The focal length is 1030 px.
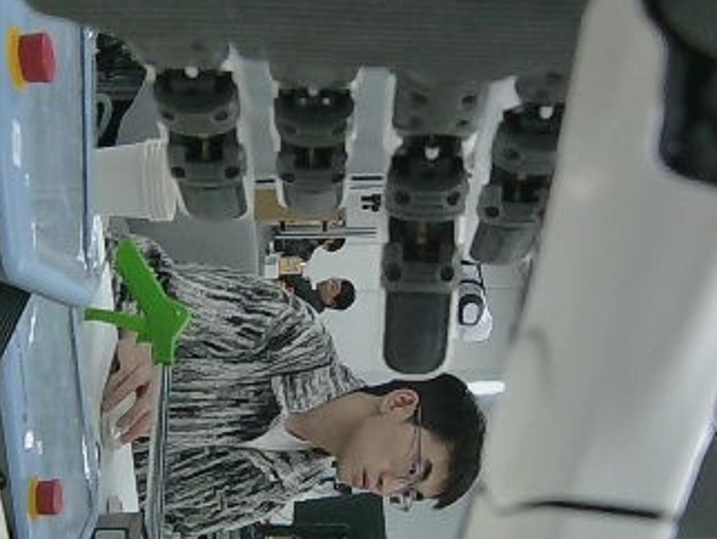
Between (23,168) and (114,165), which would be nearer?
(23,168)

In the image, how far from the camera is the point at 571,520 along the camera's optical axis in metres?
0.100

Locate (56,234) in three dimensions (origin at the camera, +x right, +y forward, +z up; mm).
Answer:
(-202, 685, 23)

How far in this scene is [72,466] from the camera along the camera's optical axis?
0.945 metres

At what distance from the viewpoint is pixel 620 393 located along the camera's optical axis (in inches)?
3.65

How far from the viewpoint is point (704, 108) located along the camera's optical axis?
8.0cm

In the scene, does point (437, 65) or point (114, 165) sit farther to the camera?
point (114, 165)

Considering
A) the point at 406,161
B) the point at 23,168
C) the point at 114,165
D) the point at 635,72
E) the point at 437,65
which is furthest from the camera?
the point at 114,165

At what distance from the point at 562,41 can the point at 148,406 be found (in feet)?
3.752

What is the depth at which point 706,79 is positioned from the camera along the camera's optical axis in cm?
7.9

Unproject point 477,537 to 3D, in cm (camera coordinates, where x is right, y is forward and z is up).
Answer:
(1.3, 10.8, -2.8)

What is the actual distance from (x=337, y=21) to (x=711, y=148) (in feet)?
0.117

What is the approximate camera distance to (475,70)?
103 mm

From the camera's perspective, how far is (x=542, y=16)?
96mm

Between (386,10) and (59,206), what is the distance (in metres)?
0.635

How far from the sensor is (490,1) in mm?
94

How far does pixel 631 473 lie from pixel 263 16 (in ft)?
0.179

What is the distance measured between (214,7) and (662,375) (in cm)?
5.2

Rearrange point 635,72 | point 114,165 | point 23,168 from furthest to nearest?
point 114,165, point 23,168, point 635,72

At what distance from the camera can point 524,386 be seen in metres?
0.099

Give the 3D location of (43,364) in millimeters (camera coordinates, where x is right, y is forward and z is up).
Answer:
(-263, 848, -79)

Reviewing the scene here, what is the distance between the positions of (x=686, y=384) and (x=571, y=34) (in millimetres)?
34
